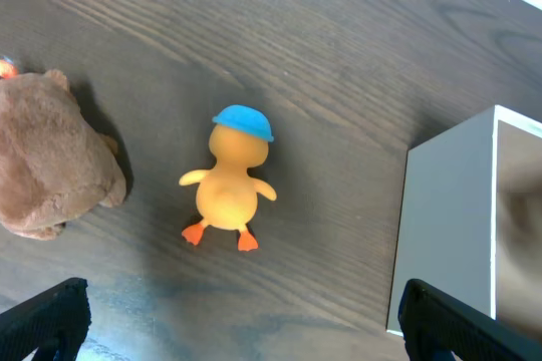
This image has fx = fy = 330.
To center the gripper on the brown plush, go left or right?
left
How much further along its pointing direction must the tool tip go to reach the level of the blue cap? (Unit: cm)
about 18.7 cm
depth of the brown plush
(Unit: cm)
about 19.3 cm
